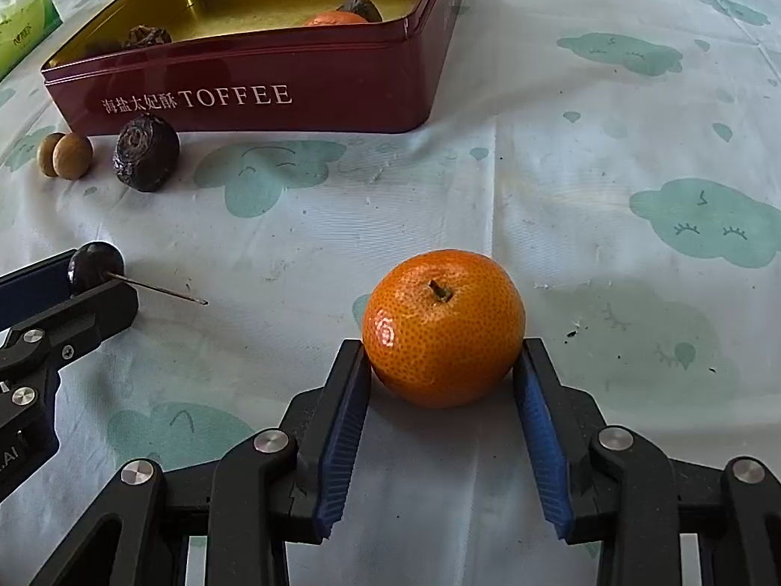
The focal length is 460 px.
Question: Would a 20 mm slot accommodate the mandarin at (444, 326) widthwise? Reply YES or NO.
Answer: NO

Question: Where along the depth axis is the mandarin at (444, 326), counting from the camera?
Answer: about 103 mm

